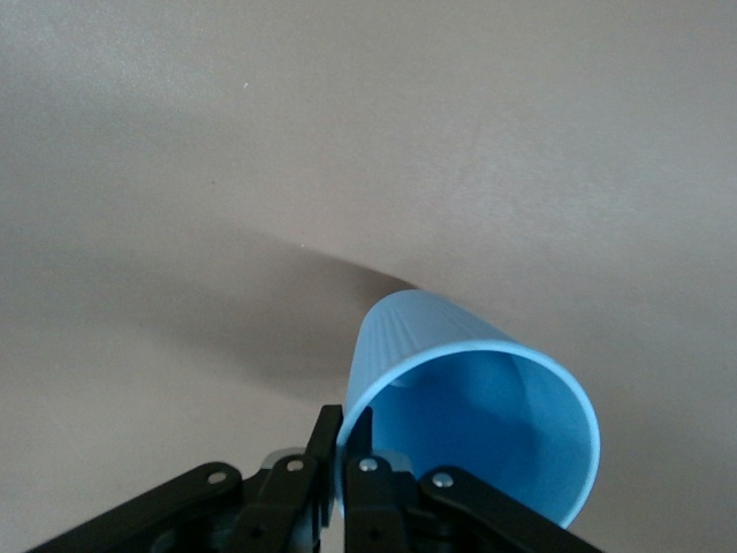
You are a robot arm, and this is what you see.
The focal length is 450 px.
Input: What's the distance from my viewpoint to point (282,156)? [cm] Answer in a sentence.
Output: Looking through the camera, point (282,156) is about 21.7 cm away.
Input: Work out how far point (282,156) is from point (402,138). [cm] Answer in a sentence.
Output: From point (282,156) to point (402,138) it is 5.9 cm.
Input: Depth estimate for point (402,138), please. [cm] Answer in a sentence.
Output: Looking through the camera, point (402,138) is about 22.0 cm away.
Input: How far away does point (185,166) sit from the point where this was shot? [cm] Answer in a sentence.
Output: The estimated depth of point (185,166) from the camera is 21.4 cm.
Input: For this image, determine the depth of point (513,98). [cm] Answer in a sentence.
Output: The depth of point (513,98) is 22.0 cm.
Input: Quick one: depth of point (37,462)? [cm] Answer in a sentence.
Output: The camera sees point (37,462) at a depth of 24.8 cm.
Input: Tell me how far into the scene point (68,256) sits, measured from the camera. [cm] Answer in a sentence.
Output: The range from the camera to point (68,256) is 22.0 cm.
